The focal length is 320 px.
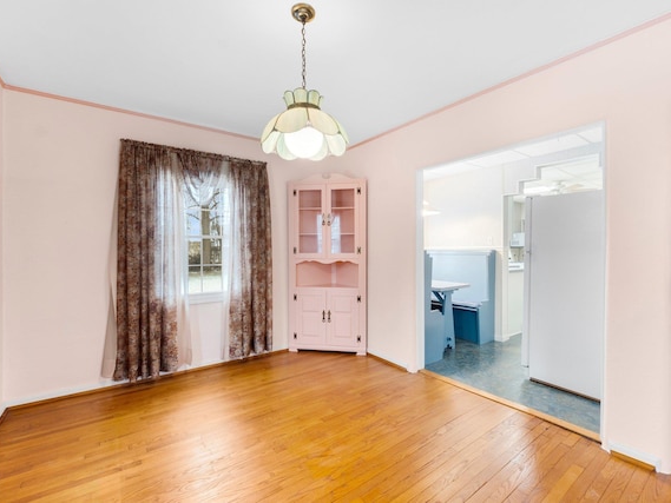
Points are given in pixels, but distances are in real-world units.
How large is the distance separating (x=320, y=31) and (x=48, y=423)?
3.52 meters

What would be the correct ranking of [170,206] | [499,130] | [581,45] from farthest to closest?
[170,206] → [499,130] → [581,45]

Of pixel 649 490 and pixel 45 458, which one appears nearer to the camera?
pixel 649 490

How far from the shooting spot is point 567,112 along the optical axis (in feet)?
7.08

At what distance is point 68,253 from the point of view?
3027 mm

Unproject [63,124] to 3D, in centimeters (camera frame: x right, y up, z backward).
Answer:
(-245, 115, -300)

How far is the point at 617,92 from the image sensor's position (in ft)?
6.34

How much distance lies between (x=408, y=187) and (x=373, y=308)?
1.54 m

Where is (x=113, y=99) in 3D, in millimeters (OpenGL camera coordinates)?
(-2019, 1392, -3016)

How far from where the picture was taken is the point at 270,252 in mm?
4003

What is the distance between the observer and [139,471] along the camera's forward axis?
1.99 m

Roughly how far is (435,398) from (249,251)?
2.55 metres

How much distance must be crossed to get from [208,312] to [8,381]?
163cm

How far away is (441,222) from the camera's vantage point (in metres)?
5.53

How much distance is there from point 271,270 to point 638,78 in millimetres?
3674

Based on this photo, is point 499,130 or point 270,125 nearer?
point 270,125

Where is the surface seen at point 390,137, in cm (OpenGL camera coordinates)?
(65, 132, -365)

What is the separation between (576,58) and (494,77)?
1.73 feet

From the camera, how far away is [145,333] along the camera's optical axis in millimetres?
3266

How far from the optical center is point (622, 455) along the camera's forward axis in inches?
75.5

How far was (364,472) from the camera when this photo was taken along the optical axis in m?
1.90

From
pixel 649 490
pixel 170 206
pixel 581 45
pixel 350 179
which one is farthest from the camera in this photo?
pixel 350 179

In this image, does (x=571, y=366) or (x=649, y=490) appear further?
(x=571, y=366)
